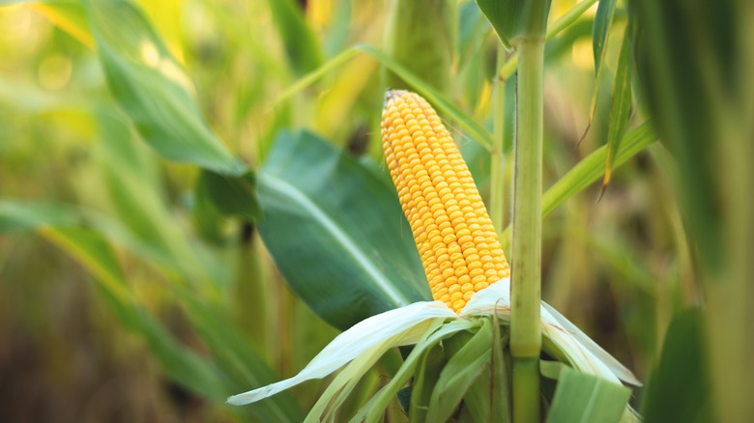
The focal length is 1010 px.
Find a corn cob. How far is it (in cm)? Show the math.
Position in the image: (440, 201)
Edge pixels: (395, 91), (475, 292)
Size in the image = √((475 − 395)² + (292 − 91)²) = 216 px
True size ≈ 15.6 cm
Depth = focal length × true size / size in the image = 1010 × 15.6 / 216 = 72.9 cm
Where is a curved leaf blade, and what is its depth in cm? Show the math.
Position in the image: (336, 233)
Edge pixels: (275, 144), (391, 308)
Size in the image = √((391 − 275)² + (308 − 144)²) = 201 px
True size ≈ 17.9 cm
Depth = focal length × true size / size in the image = 1010 × 17.9 / 201 = 89.9 cm
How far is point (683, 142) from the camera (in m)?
0.48
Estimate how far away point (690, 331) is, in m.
0.62
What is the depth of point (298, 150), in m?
1.01
